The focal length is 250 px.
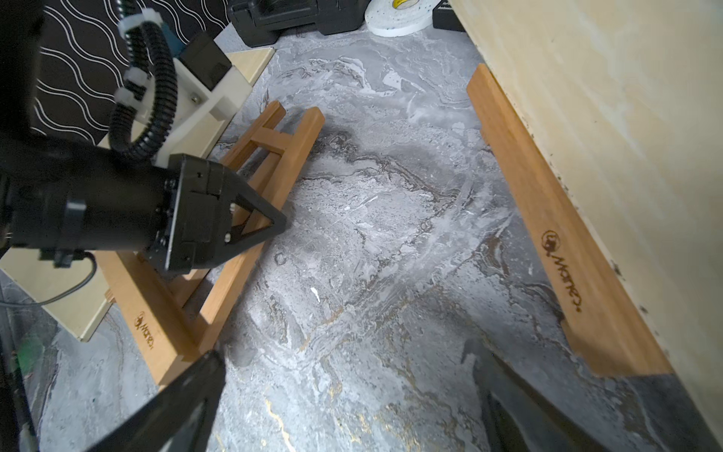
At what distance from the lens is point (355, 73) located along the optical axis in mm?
335

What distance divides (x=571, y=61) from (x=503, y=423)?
159mm

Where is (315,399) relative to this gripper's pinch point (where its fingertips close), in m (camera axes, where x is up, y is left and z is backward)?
(-0.066, 0.024, -0.082)

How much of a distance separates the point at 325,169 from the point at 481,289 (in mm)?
180

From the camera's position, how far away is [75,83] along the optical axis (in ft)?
1.460

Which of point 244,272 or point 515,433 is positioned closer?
point 515,433

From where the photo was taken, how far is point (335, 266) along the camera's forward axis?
21.9 cm

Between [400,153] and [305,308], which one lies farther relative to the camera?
[400,153]

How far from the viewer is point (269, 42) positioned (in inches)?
17.31

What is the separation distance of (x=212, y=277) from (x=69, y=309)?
197 millimetres

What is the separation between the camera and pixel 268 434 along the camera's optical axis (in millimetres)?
176

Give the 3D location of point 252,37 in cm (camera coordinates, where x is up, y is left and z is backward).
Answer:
(29.5, 16.7, -43.6)

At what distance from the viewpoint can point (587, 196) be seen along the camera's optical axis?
0.412ft

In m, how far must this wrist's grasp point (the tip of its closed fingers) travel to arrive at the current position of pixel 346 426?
0.102

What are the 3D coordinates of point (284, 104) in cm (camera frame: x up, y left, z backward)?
(15.1, 9.0, -35.1)

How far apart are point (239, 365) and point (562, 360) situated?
22.3 centimetres

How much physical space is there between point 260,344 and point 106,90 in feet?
1.882

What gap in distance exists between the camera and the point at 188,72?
0.182m

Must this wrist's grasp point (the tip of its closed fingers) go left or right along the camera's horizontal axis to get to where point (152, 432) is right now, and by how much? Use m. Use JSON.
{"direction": "left", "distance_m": 0.050}

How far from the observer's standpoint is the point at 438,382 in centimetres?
16.1

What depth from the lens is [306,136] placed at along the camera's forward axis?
0.843 ft

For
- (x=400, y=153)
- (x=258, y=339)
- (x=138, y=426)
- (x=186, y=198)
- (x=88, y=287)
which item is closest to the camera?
(x=138, y=426)

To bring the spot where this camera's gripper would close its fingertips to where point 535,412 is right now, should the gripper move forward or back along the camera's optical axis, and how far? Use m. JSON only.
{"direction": "back", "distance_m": 0.030}

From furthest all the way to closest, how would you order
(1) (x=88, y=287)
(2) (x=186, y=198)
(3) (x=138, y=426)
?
1. (1) (x=88, y=287)
2. (2) (x=186, y=198)
3. (3) (x=138, y=426)

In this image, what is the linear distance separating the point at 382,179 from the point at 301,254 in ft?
0.334

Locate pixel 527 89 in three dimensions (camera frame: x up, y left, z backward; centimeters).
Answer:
(7.5, -10.9, -15.5)

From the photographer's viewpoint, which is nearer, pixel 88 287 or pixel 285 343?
pixel 285 343
